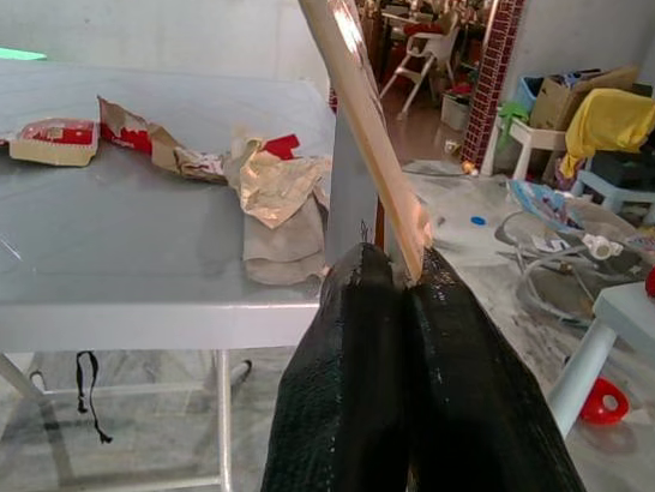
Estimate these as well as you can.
The point at 26,257 is at a depth of 37.4 cm.
In camera coordinates, the point at 0,483 has a depth of 96.8 cm.
The camera's distance to the point at 270,114 comes out to 80.9 cm.
